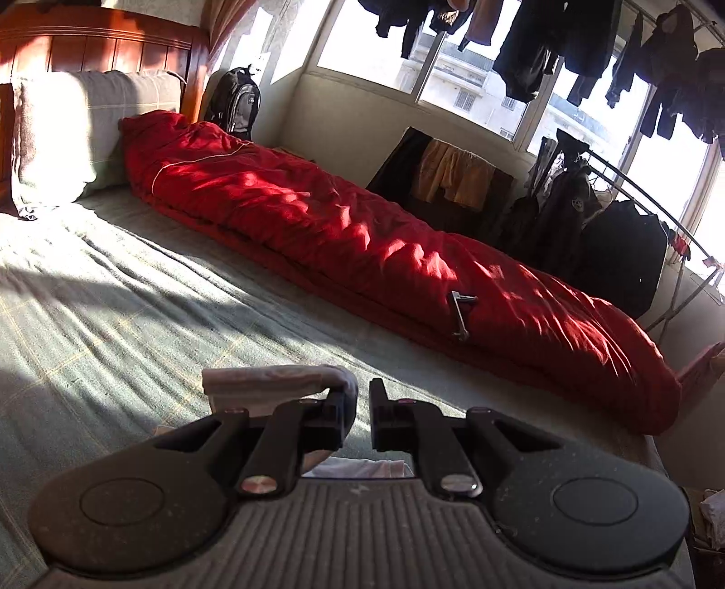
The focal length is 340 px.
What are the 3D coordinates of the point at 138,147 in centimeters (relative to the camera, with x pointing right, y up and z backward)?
(-60.7, 43.7, -71.2)

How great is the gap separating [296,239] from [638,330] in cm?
102.2

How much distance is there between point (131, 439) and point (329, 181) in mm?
829

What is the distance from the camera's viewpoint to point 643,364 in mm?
670

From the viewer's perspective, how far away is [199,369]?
0.410 metres

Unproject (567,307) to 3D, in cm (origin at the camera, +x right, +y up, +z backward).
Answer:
(57.2, -0.4, -79.7)

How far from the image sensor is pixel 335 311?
0.650 metres

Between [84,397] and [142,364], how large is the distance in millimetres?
96

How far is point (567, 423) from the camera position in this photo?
0.580 meters

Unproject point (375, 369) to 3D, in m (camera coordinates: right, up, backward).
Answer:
(0.028, -0.104, -0.548)

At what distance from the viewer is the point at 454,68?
1778 millimetres

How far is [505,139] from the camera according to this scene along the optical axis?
1912 millimetres

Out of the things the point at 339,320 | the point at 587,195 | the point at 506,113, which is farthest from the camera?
the point at 506,113

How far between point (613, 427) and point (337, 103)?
2335 mm

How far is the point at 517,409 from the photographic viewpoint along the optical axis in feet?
1.880

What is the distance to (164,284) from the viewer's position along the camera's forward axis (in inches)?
20.26

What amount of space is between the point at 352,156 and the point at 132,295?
6.507 ft

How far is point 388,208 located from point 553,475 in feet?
3.034

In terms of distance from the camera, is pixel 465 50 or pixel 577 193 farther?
pixel 465 50

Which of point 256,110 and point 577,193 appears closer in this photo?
point 577,193

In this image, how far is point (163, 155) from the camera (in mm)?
730

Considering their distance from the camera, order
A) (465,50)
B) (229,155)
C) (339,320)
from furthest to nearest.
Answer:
1. (465,50)
2. (229,155)
3. (339,320)

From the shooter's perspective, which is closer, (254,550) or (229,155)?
(254,550)
